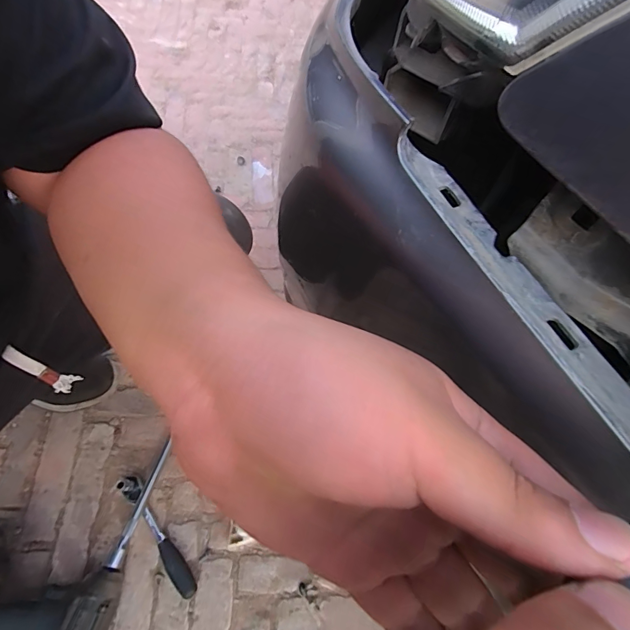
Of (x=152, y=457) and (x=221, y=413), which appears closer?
(x=221, y=413)

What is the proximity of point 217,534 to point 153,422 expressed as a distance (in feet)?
0.710

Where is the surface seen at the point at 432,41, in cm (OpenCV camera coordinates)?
(6.5, -15.1, 21.1)

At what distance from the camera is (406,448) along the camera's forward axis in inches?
3.59

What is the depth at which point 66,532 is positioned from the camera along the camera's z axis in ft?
1.902

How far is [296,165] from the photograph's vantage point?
1.030 ft

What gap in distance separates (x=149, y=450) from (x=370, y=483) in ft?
2.166

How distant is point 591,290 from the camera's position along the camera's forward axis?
6.94 inches

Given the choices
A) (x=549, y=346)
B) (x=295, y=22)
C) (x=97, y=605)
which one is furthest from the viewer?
(x=295, y=22)

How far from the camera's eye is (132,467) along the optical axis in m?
0.632

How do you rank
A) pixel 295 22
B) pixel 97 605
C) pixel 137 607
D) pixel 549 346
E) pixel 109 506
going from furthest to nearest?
pixel 295 22
pixel 109 506
pixel 137 607
pixel 97 605
pixel 549 346

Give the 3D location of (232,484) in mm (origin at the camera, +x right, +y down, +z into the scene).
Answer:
(-25, 50, 113)

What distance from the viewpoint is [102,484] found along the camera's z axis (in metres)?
0.619

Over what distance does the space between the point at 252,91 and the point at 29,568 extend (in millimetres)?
1281

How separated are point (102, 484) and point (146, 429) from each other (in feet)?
0.335

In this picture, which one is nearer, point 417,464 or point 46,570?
point 417,464

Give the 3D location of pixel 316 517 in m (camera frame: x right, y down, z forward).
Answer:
(0.000, 0.063, 0.119)

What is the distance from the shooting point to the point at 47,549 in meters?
0.569

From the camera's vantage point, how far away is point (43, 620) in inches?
19.28

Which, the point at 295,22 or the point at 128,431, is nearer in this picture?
the point at 128,431

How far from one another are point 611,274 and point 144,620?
0.690 meters

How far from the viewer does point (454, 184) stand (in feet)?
0.604

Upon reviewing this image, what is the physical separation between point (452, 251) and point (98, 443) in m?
0.685
